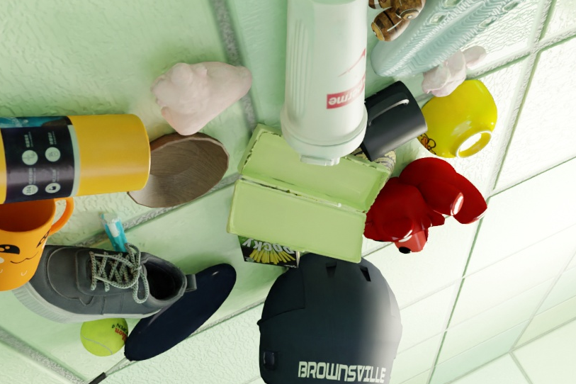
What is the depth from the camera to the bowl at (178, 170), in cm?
71.4
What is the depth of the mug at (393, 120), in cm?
77.4
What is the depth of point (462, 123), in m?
0.858
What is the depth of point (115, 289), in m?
0.727
